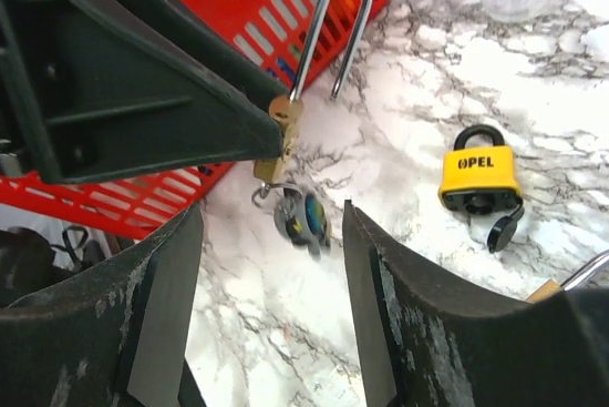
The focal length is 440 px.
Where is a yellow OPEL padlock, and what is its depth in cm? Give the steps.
Position in the image: (478, 186)
Edges: (453, 150), (521, 216)
Span in pixels = √((521 - 453)² + (216 - 150)²) = 95 px
Physical span ≈ 6.1 cm
Depth = focal length · physical span / span in pixels = 440 · 6.1 / 95 = 28.3 cm
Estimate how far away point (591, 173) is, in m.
0.266
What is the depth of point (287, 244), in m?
0.380
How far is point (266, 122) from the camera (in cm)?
15.0
